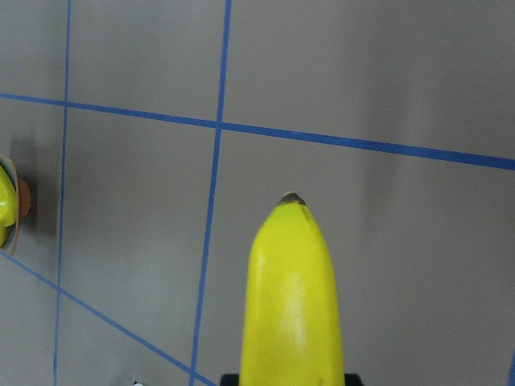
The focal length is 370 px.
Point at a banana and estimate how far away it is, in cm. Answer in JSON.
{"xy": [292, 347], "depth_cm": 13.0}
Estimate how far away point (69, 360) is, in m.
0.793
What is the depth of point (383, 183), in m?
0.409
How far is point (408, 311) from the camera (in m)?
0.404
